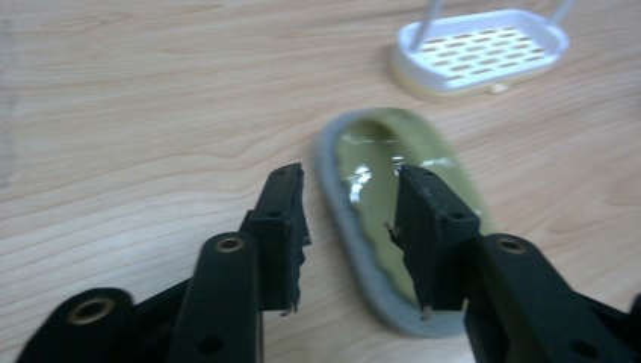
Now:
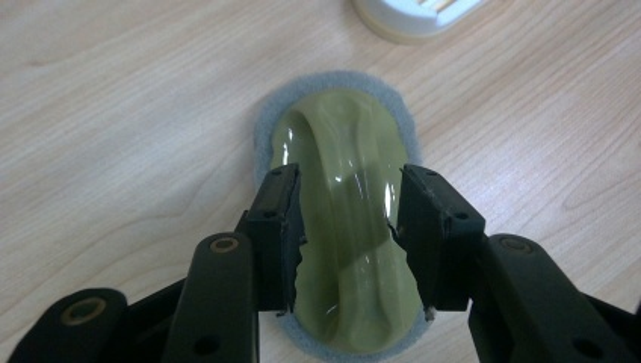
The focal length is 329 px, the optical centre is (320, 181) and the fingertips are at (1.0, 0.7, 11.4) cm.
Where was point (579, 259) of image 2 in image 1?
[570, 277]
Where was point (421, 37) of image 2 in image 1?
[434, 94]
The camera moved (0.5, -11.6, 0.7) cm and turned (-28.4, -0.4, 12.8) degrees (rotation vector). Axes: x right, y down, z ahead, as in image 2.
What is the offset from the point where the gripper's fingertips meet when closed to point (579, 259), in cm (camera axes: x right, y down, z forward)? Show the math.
In image 1: (570, 277)
Lens distortion: small
Without the rotation = (570, 277) rotated by (28.4, 0.4, -12.8) degrees = (576, 51)
Shift in y = 51 − 259 = -208 px
Pixels from centre = 51 − 181 = -130 px
Depth = (focal length × move down − pixels from centre × move ahead) ÷ shift = (329 × (-11.6) − (-130) × 0.7) ÷ (-208) = (-3816.4 − (-91)) ÷ (-208) = -3725.4 ÷ (-208) = 17.9 cm
Right of the camera ≈ 14.3 cm
Down from the camera ≈ 4.3 cm
From the fingertips = (right, down, depth) − fingertips = (14.3, 4.3, 17.9) − (1.0, 0.7, 11.4) = (13.3, 3.6, 6.5) cm
Between the fingers? no
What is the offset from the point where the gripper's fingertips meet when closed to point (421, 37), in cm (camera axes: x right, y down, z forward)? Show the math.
In image 1: (434, 94)
Lens distortion: small
Without the rotation = (434, 94) rotated by (28.4, 0.4, -12.8) degrees = (425, -165)
Shift in y = -165 − 37 = -202 px
Pixels from centre = -165 − 181 = -346 px
Depth = (focal length × move down − pixels from centre × move ahead) ÷ shift = (329 × (-11.6) − (-346) × 0.7) ÷ (-202) = (-3816.4 − (-242.2)) ÷ (-202) = -3574.2 ÷ (-202) = 17.7 cm
Right of the camera = (x − centre x) × depth ÷ focal length = (421 − 320) × 17.7 ÷ 329 = 5.4 cm
Down from the camera = (y − centre y) × depth ÷ focal length = (37 − 181) × 17.7 ÷ 329 = -7.7 cm
From the fingertips = (right, down, depth) − fingertips = (5.4, -7.7, 17.7) − (1.0, 0.7, 11.4) = (4.4, -8.4, 6.3) cm
Between the fingers? no
